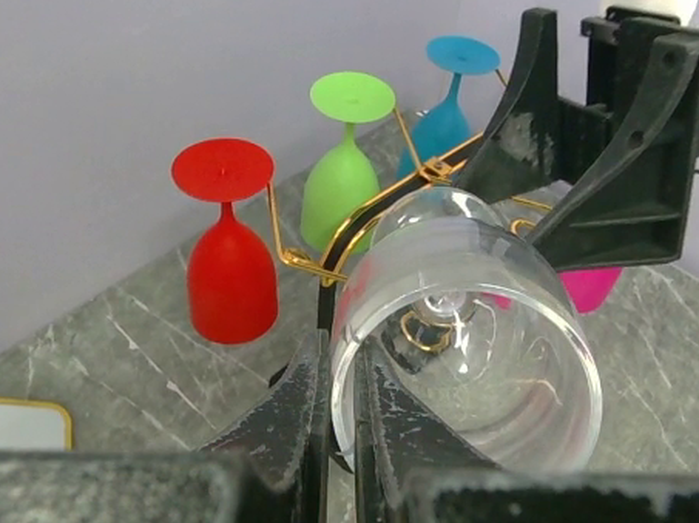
> What distance separates point (381, 463) from point (90, 90)? In m, please.
0.592
> Under 1 meter from the camera, point (159, 374)?
Yes.
> Compute the depth of point (153, 404) in camera coordinates. In m, please.
0.641
> How far into the scene is point (466, 23), counting from the camera? In m, please.
0.928
> how far away is point (565, 431) from the camera in this shot
In m, please.
0.153
> For this image, is point (31, 247) less than 0.47 meters away from the camera?
No.
> Point (90, 90) is further than point (381, 463) by how much? In m, please.
0.503
